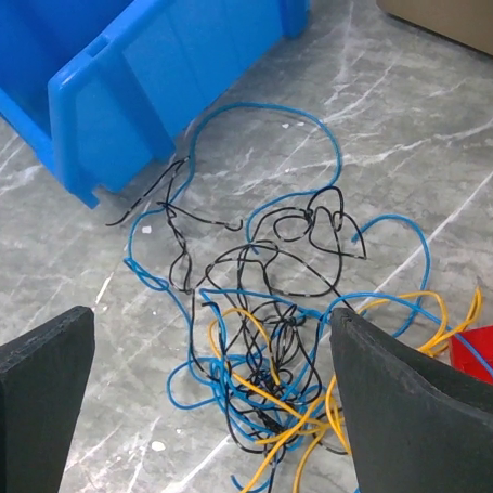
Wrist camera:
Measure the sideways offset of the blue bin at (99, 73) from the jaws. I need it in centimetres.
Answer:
left by 6.3 cm
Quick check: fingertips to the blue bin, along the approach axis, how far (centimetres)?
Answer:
15.2 cm
